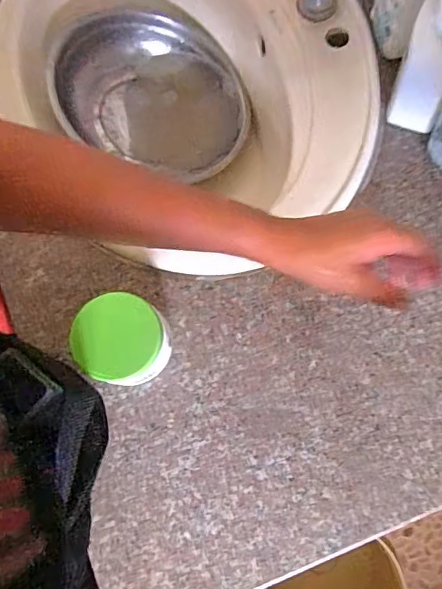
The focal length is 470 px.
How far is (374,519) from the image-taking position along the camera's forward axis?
0.46 m

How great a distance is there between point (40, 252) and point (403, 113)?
0.46 m

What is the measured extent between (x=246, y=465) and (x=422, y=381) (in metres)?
0.22

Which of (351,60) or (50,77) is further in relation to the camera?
(50,77)

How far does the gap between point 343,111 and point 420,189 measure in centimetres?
13.9

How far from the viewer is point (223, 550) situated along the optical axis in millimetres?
479

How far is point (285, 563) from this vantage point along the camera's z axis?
0.47 meters

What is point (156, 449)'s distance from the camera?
20.32 inches

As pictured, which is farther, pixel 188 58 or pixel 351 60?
pixel 188 58

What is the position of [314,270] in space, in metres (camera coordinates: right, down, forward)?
(0.073, -0.017, 0.356)

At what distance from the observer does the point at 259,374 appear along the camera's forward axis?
1.714 feet

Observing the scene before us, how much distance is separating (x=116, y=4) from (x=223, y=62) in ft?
0.53

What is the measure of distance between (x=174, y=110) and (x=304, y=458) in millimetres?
548

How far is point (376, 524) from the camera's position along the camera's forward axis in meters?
0.46

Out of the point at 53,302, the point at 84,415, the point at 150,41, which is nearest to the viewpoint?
the point at 84,415

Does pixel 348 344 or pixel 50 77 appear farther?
pixel 50 77

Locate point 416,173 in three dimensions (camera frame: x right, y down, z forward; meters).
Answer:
(0.238, -0.144, 0.553)

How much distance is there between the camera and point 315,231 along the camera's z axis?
36.2 cm

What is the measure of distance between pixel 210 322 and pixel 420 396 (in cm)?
25.1

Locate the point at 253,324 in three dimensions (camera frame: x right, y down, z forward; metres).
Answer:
(0.039, 0.037, 0.538)

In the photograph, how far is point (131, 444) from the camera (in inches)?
20.51

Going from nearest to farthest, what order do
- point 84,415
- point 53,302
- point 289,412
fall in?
point 84,415, point 289,412, point 53,302

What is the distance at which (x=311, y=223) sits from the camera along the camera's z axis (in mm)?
369
